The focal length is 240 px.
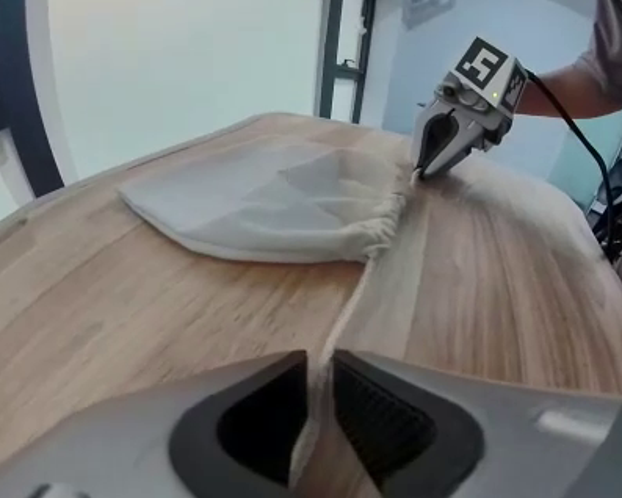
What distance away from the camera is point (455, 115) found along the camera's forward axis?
252 millimetres

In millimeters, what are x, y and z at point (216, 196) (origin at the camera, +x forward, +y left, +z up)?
(200, 84, 46)

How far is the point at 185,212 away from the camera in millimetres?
183

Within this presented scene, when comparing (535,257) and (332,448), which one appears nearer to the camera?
(332,448)

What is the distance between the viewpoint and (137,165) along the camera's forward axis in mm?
289

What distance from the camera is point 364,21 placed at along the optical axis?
5.241 ft

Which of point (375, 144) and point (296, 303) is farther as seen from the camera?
point (375, 144)

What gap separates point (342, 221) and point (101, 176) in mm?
338

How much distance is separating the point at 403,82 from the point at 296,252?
2.459 metres

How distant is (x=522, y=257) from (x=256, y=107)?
3.967 feet

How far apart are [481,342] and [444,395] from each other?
0.303 ft

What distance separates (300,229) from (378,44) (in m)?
2.573

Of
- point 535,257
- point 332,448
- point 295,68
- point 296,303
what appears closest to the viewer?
point 332,448

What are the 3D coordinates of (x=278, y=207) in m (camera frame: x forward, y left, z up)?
(0.183, 0.026, 0.033)

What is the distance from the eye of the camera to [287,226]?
0.545 ft

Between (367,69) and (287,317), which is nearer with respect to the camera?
(287,317)

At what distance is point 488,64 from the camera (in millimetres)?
187

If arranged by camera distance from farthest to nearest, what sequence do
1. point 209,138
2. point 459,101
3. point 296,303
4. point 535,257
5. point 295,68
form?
point 295,68, point 209,138, point 459,101, point 535,257, point 296,303

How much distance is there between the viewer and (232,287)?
5.68 inches

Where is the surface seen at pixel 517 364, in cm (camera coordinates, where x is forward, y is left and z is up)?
(11.1, -12.7, -7.4)

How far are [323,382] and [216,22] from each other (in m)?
1.097

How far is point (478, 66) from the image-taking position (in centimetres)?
19.7

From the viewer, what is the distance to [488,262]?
181 millimetres
